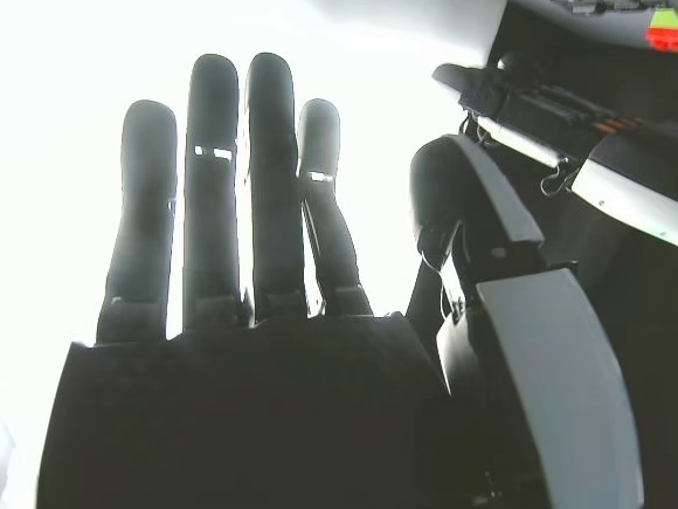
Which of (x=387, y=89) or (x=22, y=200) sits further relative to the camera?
(x=387, y=89)

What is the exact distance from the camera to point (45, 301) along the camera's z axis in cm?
34.1

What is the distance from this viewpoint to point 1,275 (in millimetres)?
317

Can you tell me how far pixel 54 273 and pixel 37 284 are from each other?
0.018 metres

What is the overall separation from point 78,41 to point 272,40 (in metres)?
0.152

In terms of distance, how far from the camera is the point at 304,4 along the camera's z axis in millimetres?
330

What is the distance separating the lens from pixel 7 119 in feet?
0.895

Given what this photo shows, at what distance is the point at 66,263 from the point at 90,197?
69 mm

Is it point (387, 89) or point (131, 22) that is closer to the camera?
point (131, 22)

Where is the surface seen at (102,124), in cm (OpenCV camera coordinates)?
(-19.4, -10.6, 30.4)

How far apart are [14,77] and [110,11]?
3.33 inches

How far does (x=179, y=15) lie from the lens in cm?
29.3

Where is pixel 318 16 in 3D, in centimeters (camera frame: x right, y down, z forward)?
(-1.9, -21.7, 34.2)

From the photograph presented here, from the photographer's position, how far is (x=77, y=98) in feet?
0.943

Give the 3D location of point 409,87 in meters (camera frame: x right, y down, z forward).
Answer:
(0.082, -0.194, 0.434)

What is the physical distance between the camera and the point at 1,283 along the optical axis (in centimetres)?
32.0

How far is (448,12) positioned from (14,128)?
1.385 feet

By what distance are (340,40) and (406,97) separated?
4.32 inches

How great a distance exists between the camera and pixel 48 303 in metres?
0.344

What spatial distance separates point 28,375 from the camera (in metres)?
0.364
